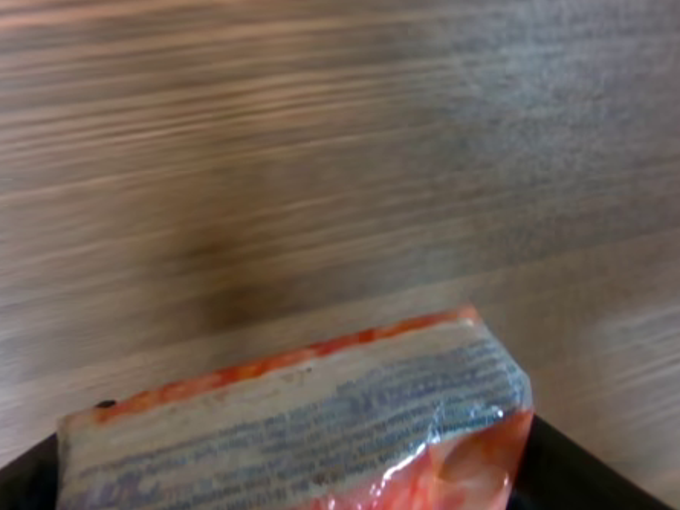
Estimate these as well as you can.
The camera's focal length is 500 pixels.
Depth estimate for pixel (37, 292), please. ~4.5 inches.
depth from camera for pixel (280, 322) ~5.6 inches.
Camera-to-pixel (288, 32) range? ~4.4 inches.
